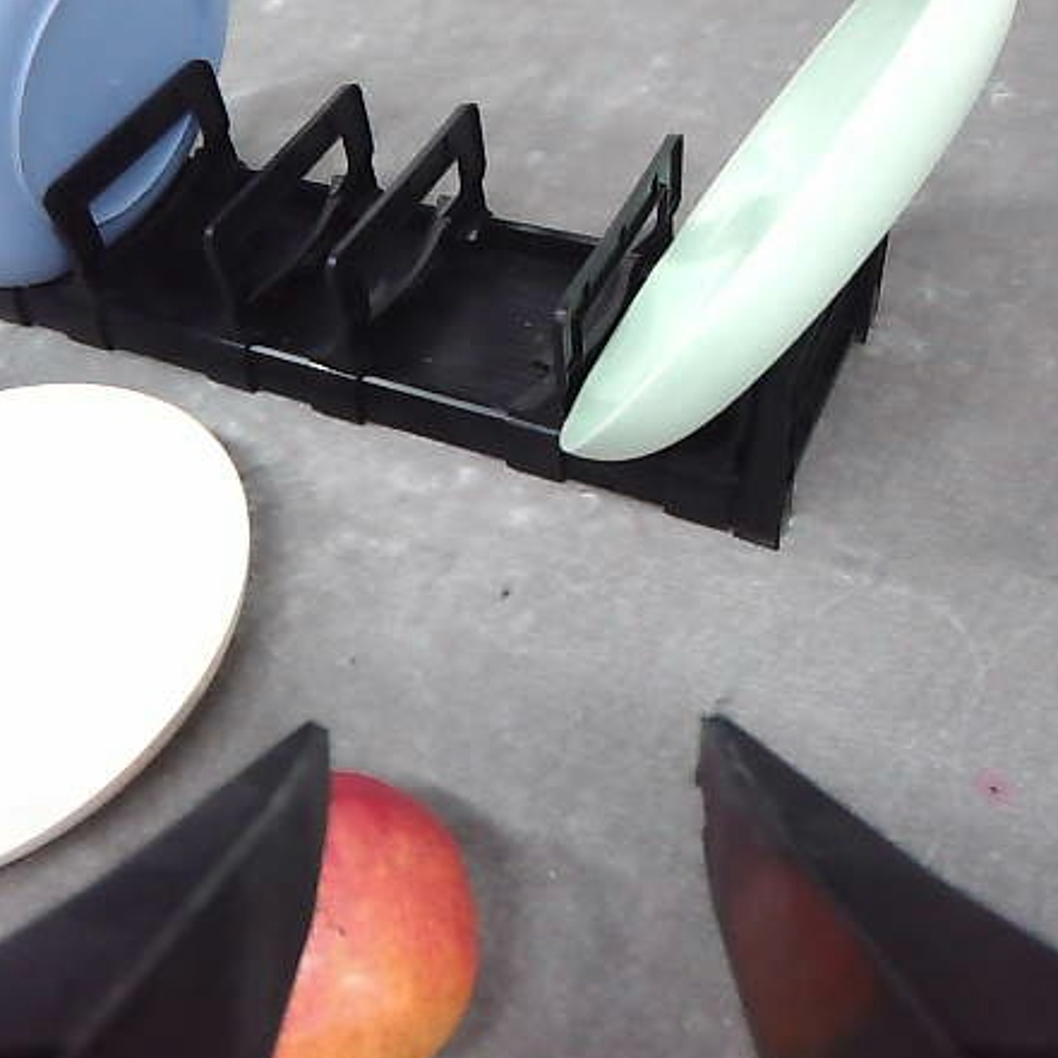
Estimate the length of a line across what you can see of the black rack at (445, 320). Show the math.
Physical size ~ 12.3 cm
Opposite edges: (364, 421), (456, 111)
Apparent size = sqrt((456 - 364)**2 + (421 - 111)**2) = 323 px
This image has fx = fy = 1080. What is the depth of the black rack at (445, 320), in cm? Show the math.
Depth = focal length * physical size / apparent size = 1080 * 12.3 / 323 = 41.1 cm
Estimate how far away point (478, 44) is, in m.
0.593
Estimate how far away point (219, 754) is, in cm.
34.5
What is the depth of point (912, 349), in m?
0.412
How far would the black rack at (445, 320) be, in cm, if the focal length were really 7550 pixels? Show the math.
Depth = focal length * physical size / apparent size = 7550 * 12.3 / 323 = 287.5 cm
